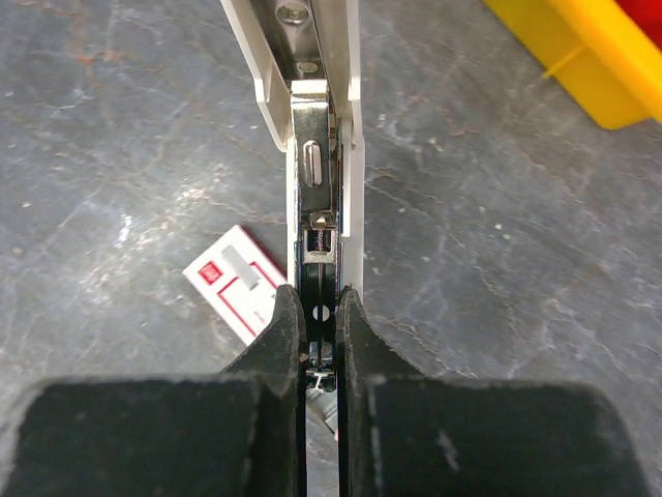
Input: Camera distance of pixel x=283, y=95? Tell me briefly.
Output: The depth of pixel x=283, y=95 is 116 millimeters.
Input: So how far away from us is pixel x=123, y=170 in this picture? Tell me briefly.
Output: The camera is separated from pixel x=123, y=170 by 225 millimeters.
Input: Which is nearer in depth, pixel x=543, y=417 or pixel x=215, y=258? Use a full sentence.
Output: Between pixel x=543, y=417 and pixel x=215, y=258, the lens is nearest to pixel x=543, y=417.
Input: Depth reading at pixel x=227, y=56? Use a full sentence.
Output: The estimated depth of pixel x=227, y=56 from the camera is 226 millimeters.
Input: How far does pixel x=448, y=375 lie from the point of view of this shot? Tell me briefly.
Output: The photo places pixel x=448, y=375 at a depth of 227 millimeters.
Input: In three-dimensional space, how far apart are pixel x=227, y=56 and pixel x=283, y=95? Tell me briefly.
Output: The straight-line distance between pixel x=227, y=56 and pixel x=283, y=95 is 135 millimeters.
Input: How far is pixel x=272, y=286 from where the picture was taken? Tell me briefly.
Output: The range from the camera to pixel x=272, y=286 is 214 millimeters.
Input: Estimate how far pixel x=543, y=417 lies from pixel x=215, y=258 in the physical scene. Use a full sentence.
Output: Measured point to point, pixel x=215, y=258 and pixel x=543, y=417 are 197 millimeters apart.
